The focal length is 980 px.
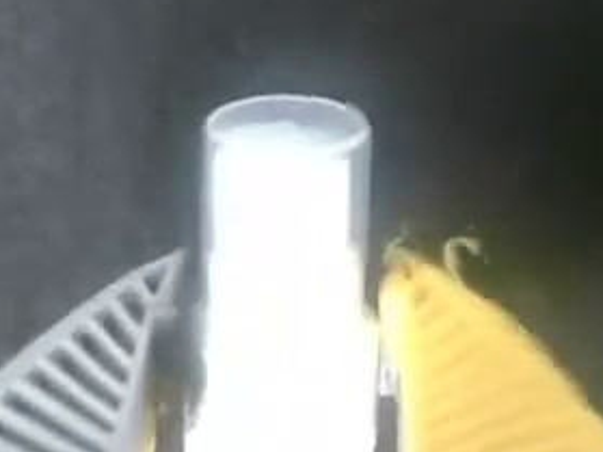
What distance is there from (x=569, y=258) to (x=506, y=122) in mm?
21

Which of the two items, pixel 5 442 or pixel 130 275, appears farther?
pixel 130 275

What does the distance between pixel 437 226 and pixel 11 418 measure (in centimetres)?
5.2

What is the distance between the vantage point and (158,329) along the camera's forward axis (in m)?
0.11

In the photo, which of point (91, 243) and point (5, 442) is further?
point (91, 243)

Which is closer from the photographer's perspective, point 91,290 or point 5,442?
point 5,442

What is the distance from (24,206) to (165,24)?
0.03 meters

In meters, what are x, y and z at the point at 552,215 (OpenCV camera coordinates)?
(0.030, -0.001, 0.117)

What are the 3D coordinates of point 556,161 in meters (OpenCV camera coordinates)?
(0.030, -0.007, 0.113)

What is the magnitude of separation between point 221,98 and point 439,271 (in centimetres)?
3.3

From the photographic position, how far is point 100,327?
0.363 ft

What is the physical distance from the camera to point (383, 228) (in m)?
0.12

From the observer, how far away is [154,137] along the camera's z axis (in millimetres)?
110

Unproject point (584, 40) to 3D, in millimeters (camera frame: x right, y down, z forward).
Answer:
(31, -20, 105)

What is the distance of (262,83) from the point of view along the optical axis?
107mm

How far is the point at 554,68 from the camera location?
0.11 m

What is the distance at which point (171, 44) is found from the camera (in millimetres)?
104

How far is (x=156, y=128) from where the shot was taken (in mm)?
110

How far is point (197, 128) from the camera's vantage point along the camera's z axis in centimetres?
11.0

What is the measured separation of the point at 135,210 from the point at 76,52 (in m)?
0.02

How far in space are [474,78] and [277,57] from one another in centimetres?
2.2
